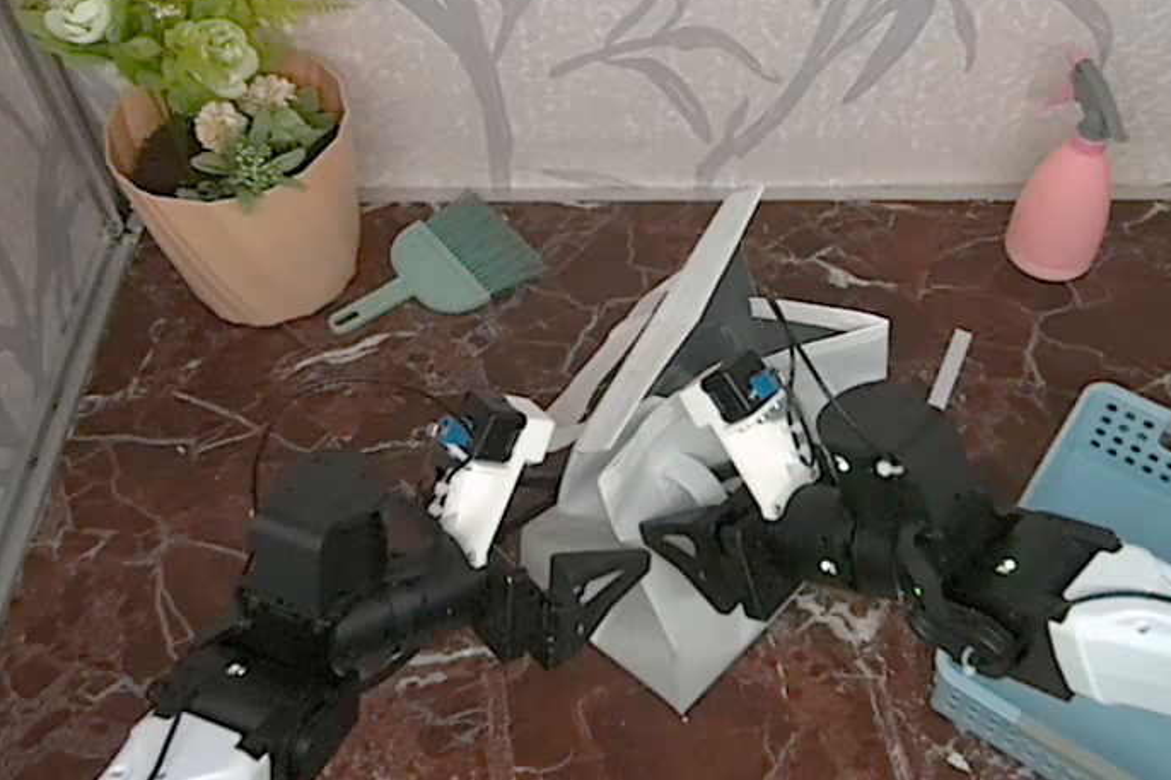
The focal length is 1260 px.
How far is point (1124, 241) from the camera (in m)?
1.204
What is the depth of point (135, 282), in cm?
117.5
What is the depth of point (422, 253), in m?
1.189
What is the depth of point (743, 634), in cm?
90.0
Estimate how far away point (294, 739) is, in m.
0.594
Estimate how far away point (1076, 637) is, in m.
0.577
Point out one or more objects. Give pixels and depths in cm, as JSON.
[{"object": "artificial green white plant", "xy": [195, 50], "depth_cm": 93.2}, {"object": "beige ribbed flower pot", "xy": [289, 258], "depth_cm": 103.7}]
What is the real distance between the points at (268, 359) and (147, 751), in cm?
59.1
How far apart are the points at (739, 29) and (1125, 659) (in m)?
0.715
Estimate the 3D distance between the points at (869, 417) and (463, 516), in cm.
23.4
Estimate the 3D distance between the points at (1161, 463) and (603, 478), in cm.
49.4
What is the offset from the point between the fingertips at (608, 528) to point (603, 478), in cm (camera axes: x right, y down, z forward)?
-0.2, -3.4, -2.5
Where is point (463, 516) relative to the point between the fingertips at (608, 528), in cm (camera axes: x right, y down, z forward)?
-7.9, -2.0, -7.7
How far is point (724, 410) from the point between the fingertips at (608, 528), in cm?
12.2
